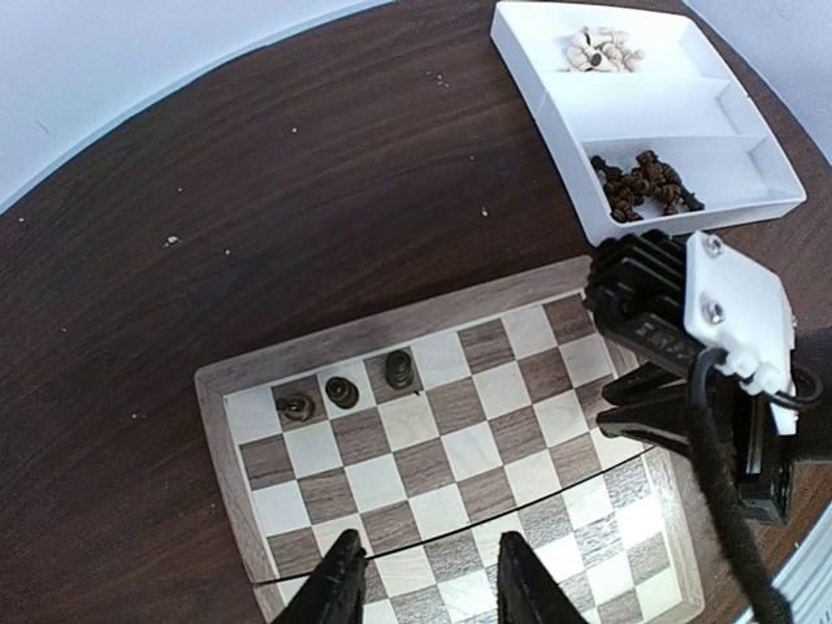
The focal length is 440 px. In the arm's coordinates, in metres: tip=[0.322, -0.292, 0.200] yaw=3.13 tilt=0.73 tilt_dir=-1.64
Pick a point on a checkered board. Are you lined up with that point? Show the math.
Checkered board: at (492, 432)
Where the gripper would land, going straight down: (416, 496)
Offset right in the image ≈ 0.046 m
Offset up in the image ≈ 0.039 m
Image right, in the arm's axes = (cos(yaw), sin(yaw)) = (cos(3.13), sin(3.13)) = (-1.000, 0.012)
Image up, in the arm's axes = (-sin(yaw), cos(yaw)) = (-0.012, -1.000)
Move = offset right * image right + offset up * image up = 0.046 * (-1.000, 0.012) + 0.039 * (-0.012, -1.000) = (-0.046, -0.038) m
Target = tip + move = (0.322, -0.292) + (-0.046, -0.038) = (0.276, -0.330) m
Distance to move = sqrt((-0.046)^2 + (-0.038)^2) = 0.060 m
Lined up (within 0.02 m)? 0.060 >= 0.02, so no
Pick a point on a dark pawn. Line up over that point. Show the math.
Dark pawn: at (397, 364)
Where the gripper would land, going straight down: (416, 496)
Offset right in the image ≈ -0.013 m
Offset up in the image ≈ 0.076 m
Image right, in the arm's axes = (cos(yaw), sin(yaw)) = (cos(3.13), sin(3.13)) = (-1.000, 0.012)
Image up, in the arm's axes = (-sin(yaw), cos(yaw)) = (-0.012, -1.000)
Move = offset right * image right + offset up * image up = -0.013 * (-1.000, 0.012) + 0.076 * (-0.012, -1.000) = (0.012, -0.076) m
Target = tip + move = (0.322, -0.292) + (0.012, -0.076) = (0.334, -0.368) m
Distance to move = sqrt(0.012^2 + (-0.076)^2) = 0.077 m
Lined up before moving (within 0.02 m)? 0.077 >= 0.02, so no
